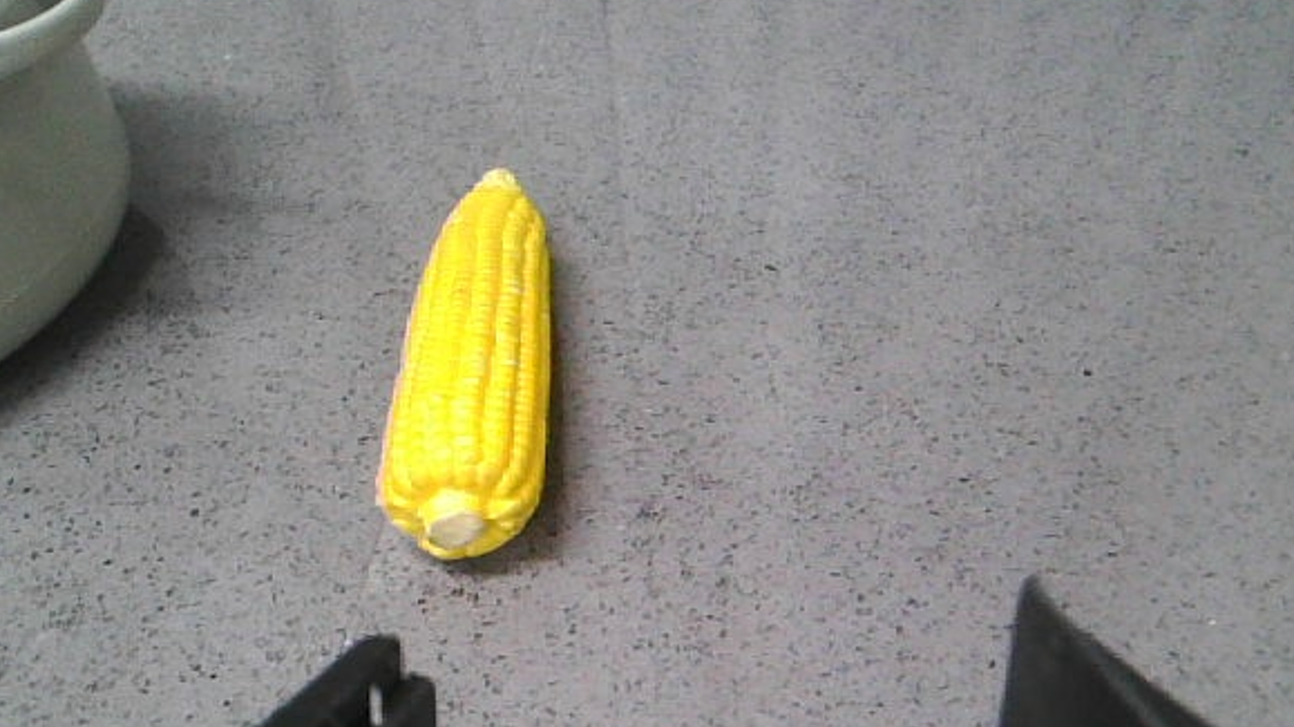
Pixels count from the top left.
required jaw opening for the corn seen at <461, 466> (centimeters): 5
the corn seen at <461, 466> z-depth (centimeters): 31
